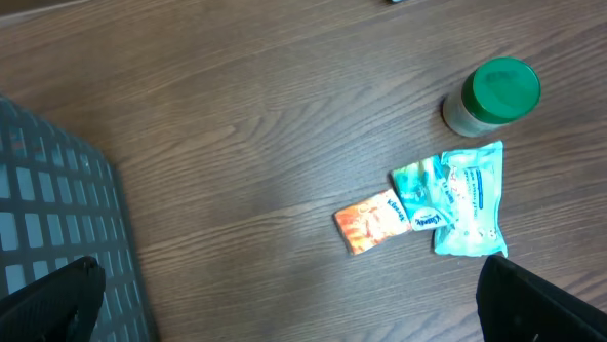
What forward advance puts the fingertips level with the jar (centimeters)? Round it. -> Projected onto the approach axis, the distance from the fingertips to the jar comes to 25 cm.
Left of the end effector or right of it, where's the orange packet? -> To reach the orange packet, the hand has to go right.
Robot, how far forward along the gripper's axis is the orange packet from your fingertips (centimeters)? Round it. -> Depth-wise, along the approach, the orange packet lies in front of the fingers by 23 cm.
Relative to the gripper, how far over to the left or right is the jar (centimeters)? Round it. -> For the fingers to line up with the jar, the hand should shift 22 cm right.
